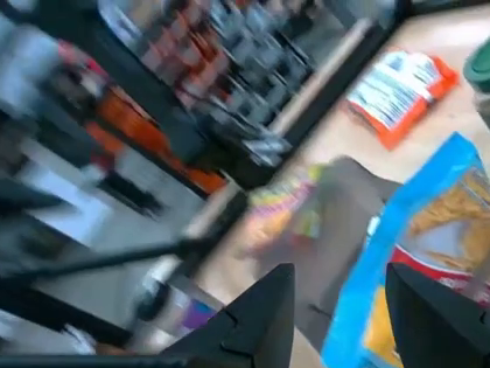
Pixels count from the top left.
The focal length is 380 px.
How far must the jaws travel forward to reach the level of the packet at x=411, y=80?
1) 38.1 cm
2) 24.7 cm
1)
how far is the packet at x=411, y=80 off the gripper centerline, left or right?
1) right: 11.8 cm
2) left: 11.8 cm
1)
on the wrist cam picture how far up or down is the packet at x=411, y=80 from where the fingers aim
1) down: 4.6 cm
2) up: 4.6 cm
2)
